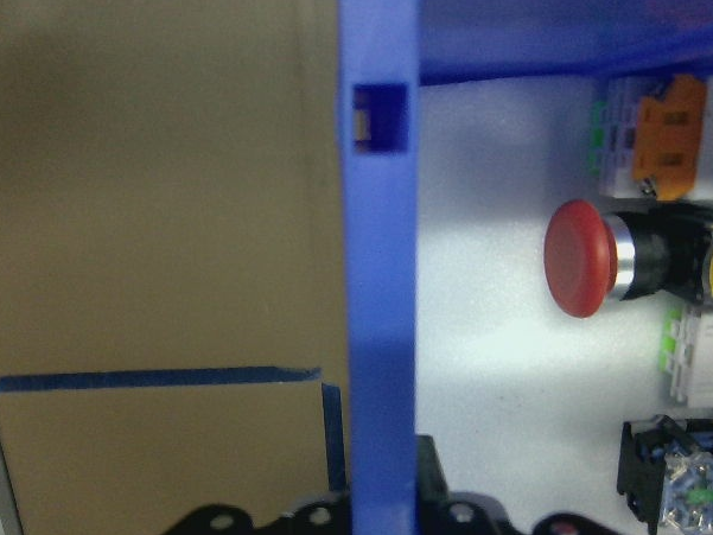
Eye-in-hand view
[request] Can you tell me whether the spot at (401, 44) or the spot at (172, 426) is closer to the camera? Reply in plain English.
[reply] Between the spot at (401, 44) and the spot at (172, 426), the lens is nearest to the spot at (401, 44).
[request] Give the depth of the spot at (141, 381) relative to the camera. (Unit: metres) Round it. Reply in plain English.
[reply] The picture puts the spot at (141, 381) at a depth of 0.30 metres.
[request] How far is the spot at (249, 355) from where the picture was taken? (Unit: metres) Round it. Reply in plain English.
[reply] The spot at (249, 355) appears at a camera distance of 0.30 metres.
[request] From this vantage point, how far off is the spot at (507, 189)? (Unit: metres) Round it. Reply in plain English.
[reply] The distance between the camera and the spot at (507, 189) comes out to 0.28 metres.
[request] Give me the range from the camera to the spot at (220, 405). (Unit: metres) Round it. Reply in plain English.
[reply] The camera sees the spot at (220, 405) at a depth of 0.31 metres.
[request] Tell me how far into the scene the spot at (439, 231) sits, measured from the camera. (Unit: metres) Round it. Reply in plain English.
[reply] Seen from the camera, the spot at (439, 231) lies at a depth of 0.28 metres.
